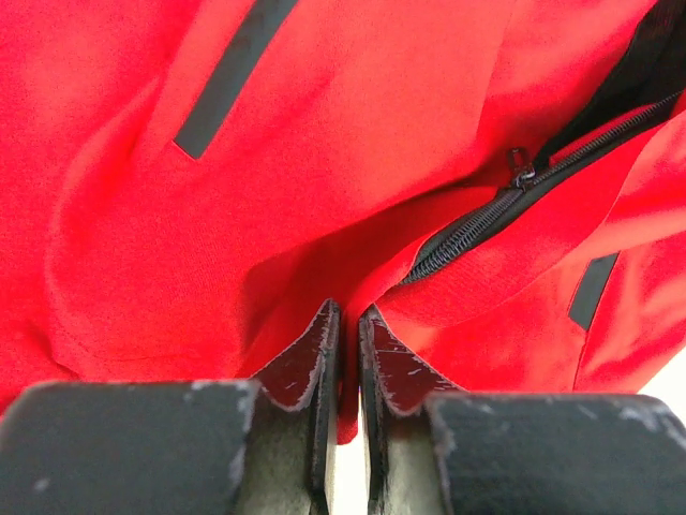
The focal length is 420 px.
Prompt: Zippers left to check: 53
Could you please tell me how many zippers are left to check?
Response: There are 53 zippers left to check.

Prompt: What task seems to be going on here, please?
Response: Handling a zippered red garment or bag

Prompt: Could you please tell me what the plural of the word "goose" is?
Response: The plural of "goose" is "geese".

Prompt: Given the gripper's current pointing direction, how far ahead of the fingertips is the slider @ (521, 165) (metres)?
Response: 0.061

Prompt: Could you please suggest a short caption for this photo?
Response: Gripper holding red zippered fabric

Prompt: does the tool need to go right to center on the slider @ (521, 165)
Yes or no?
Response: Yes

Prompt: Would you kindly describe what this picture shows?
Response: A dark two-fingered gripper is pinching a piece of red fabric beside a partly open black zipper, with dark strips on the cloth around it.

